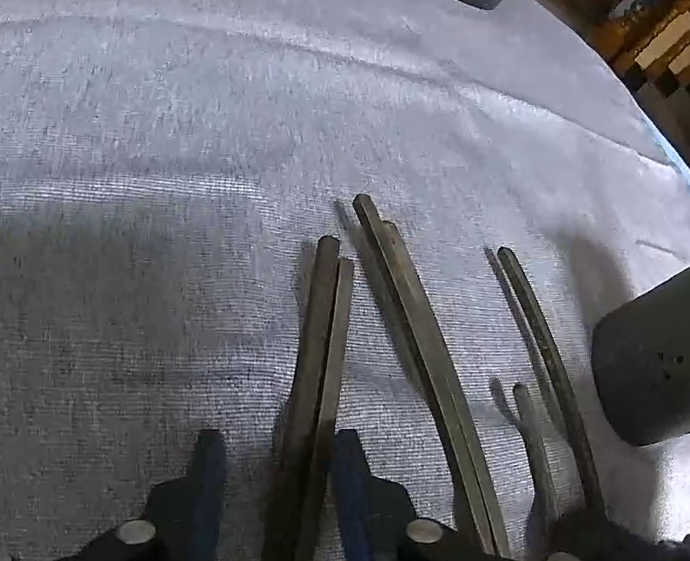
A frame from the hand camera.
- the spot at pixel (593, 391) rearward offset from the spot at pixel (15, 383): 103 millimeters
- range to the spot at pixel (436, 534): 78 millimeters
- the spot at pixel (437, 268) distance from viewpoint: 190 millimeters
